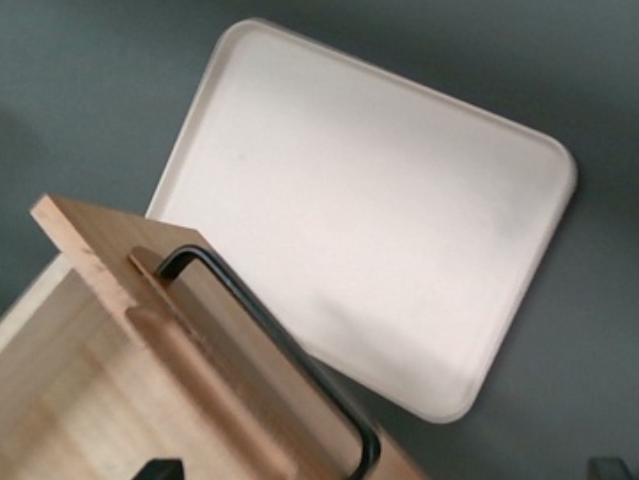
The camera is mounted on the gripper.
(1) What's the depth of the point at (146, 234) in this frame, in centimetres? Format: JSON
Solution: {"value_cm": 41.9}
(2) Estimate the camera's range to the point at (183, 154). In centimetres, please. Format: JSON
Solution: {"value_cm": 72.8}
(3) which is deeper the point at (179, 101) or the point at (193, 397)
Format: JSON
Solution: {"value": "point at (179, 101)"}
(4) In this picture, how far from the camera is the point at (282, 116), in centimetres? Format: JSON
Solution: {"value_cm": 68.7}
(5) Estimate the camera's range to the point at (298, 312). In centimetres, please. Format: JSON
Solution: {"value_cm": 66.7}
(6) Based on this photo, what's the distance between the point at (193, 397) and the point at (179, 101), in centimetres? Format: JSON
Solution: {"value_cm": 49.1}
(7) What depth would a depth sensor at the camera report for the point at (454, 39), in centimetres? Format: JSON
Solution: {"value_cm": 62.2}
